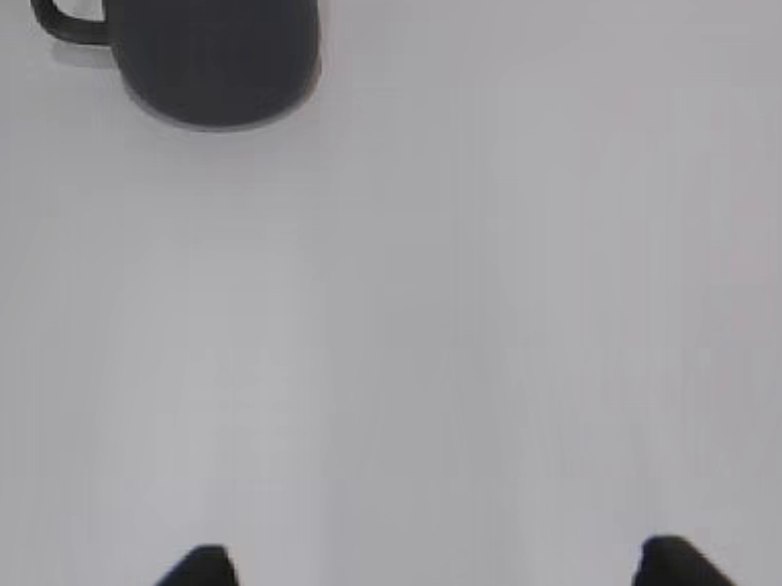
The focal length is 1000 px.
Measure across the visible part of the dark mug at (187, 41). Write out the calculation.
Real span ≈ 10.7 cm
Edges: (68, 41), (318, 41)
Span in pixels = 318 - 68 = 250 px
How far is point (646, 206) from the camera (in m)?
0.41
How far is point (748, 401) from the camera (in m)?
0.35
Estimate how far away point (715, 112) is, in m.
0.44
